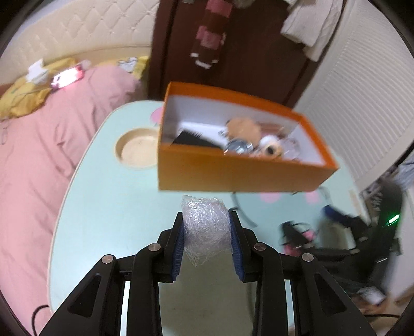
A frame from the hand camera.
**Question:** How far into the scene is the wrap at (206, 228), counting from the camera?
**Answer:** 11.4 centimetres.

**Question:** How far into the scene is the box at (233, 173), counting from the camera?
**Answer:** 14.9 centimetres.

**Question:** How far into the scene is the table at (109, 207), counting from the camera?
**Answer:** 13.6 centimetres.

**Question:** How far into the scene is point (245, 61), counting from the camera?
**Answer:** 56.1 centimetres.

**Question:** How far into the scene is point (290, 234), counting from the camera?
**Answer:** 15.0 centimetres.

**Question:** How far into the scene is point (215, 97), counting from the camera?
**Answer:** 20.7 centimetres.

